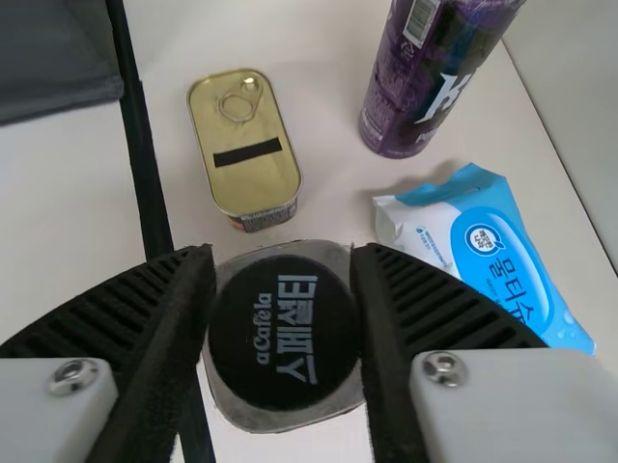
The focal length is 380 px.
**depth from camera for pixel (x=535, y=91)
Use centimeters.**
31

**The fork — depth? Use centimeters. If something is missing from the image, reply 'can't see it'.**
can't see it

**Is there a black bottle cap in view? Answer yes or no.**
Yes.

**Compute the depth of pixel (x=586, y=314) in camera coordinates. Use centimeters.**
27

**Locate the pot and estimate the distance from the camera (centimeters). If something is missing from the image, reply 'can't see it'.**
can't see it

